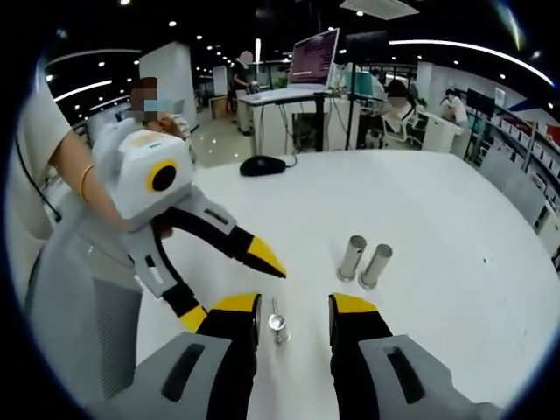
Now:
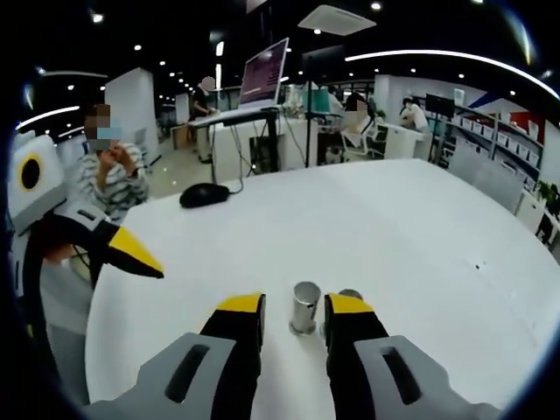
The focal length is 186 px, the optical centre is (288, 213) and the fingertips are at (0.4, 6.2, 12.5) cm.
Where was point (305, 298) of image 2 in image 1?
[356, 245]
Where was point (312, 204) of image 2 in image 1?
[357, 184]
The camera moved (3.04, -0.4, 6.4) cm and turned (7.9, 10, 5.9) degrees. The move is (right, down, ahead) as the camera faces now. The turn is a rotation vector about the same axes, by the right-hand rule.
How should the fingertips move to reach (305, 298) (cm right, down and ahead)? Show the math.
In image 1: (356, 245)
Lens distortion: too large to triangulate
Depth ≈ 11.5 cm
Right of the camera ≈ 1.1 cm
Down from the camera ≈ 5.7 cm
From the fingertips = (right, down, depth) - fingertips = (1.1, 5.7, 11.5) - (0.4, 6.2, 12.5) = (0.7, -0.5, -1.0) cm
Would closing now pinch that exact spot? yes
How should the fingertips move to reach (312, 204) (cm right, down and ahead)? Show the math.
In image 1: (357, 184)
Lens distortion: small
Without the rotation = (357, 184) rotated by (-7.9, -10, -5.9) degrees = (320, 206)
Shift in x = 320 - 312 = 8 px, too small to triangulate
Depth ≈ 34.7 cm
Right of the camera = (x - centre x) * depth / focal length = (312 - 288) * 34.7 / 186 = 4.5 cm
Down from the camera = (y - centre y) * depth / focal length = (204 - 213) * 34.7 / 186 = -1.7 cm
From the fingertips = (right, down, depth) - fingertips = (4.5, -1.7, 34.7) - (0.4, 6.2, 12.5) = (4.1, -7.9, 22.2) cm
Would closing now pinch that exact spot? no
